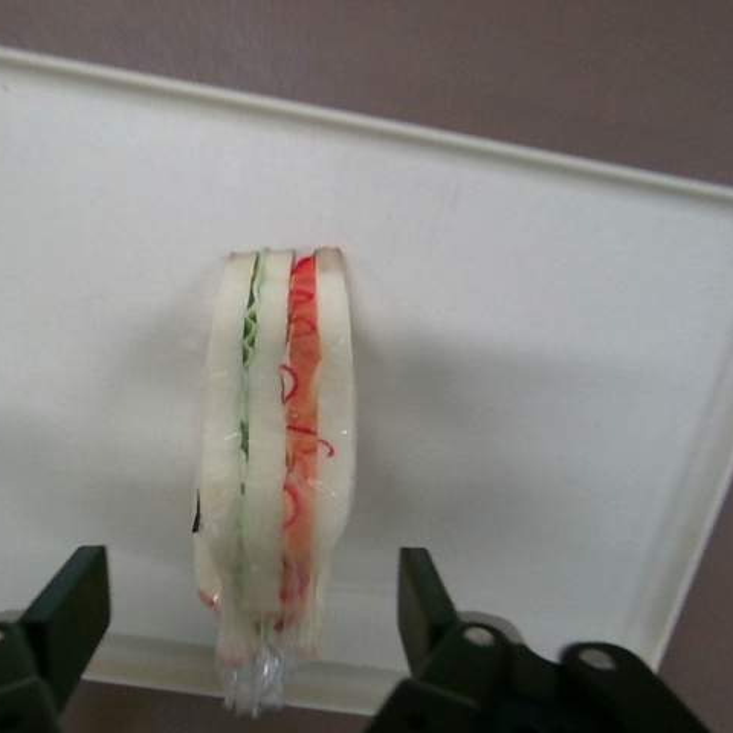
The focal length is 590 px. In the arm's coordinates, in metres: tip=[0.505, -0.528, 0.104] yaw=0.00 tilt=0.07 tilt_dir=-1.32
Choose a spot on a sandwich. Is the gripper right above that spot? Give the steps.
Sandwich: pixel (274, 445)
Where the gripper would land: (259, 546)
Error right in the image ≈ 0.005 m
Error up in the image ≈ 0.025 m
Image right, in the arm's axes = (cos(yaw), sin(yaw)) = (cos(0.00), sin(0.00)) = (1.000, 0.000)
Image up, in the arm's axes = (-sin(yaw), cos(yaw)) = (0.000, 1.000)
Move = error right * image right + error up * image up = 0.005 * (1.000, 0.000) + 0.025 * (0.000, 1.000) = (0.005, 0.025) m
Goal = tip + move = (0.505, -0.528) + (0.005, 0.025) = (0.510, -0.503) m
Length of the move = sqrt(0.005^2 + 0.025^2) = 0.025 m
Lined up (within 0.02 m)? 0.025 >= 0.02, so no
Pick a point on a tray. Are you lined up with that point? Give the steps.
Tray: pixel (38, 307)
Where the gripper would land: (259, 546)
Error right in the image ≈ -0.095 m
Error up in the image ≈ 0.060 m
Image right, in the arm's axes = (cos(yaw), sin(yaw)) = (cos(0.00), sin(0.00)) = (1.000, 0.000)
Image up, in the arm's axes = (-sin(yaw), cos(yaw)) = (0.000, 1.000)
Move = error right * image right + error up * image up = -0.095 * (1.000, 0.000) + 0.060 * (0.000, 1.000) = (-0.095, 0.060) m
Goal = tip + move = (0.505, -0.528) + (-0.095, 0.060) = (0.410, -0.468) m
Length of the move = sqrt((-0.095)^2 + 0.060^2) = 0.112 m
Lined up (within 0.02 m)? 0.112 >= 0.02, so no
